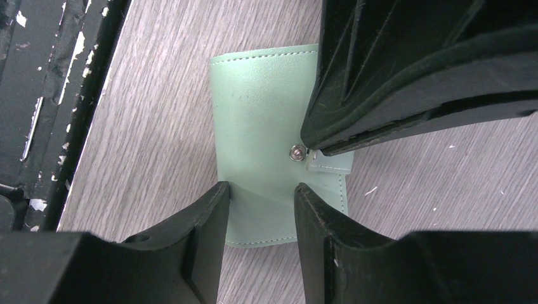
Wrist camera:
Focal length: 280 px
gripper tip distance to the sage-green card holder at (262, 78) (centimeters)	6
